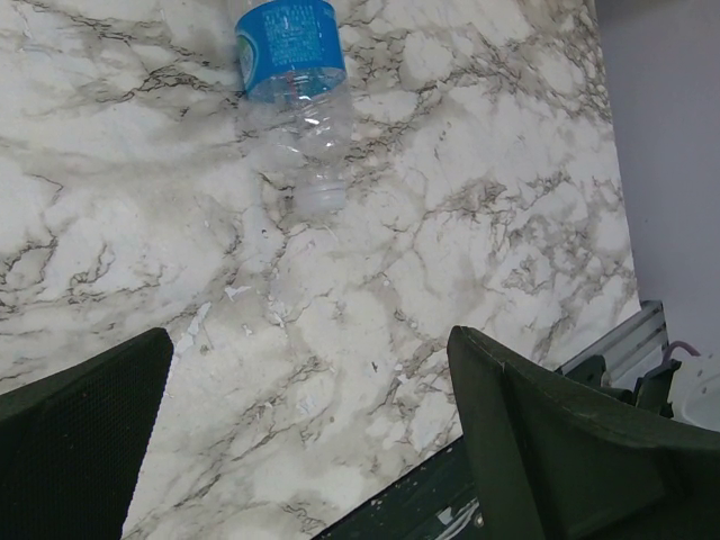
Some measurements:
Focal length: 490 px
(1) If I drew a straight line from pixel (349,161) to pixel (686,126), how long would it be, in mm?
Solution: I'd say 546 millimetres.
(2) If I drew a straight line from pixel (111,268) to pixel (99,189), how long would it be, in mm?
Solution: I'd say 42 millimetres.
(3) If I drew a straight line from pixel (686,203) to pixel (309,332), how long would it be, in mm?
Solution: I'd say 615 millimetres.
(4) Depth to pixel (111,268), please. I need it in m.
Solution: It's about 0.252 metres away.
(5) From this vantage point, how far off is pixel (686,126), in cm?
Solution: Maybe 67.1 centimetres.
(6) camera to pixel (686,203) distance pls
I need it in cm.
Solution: 69.1 centimetres or so.
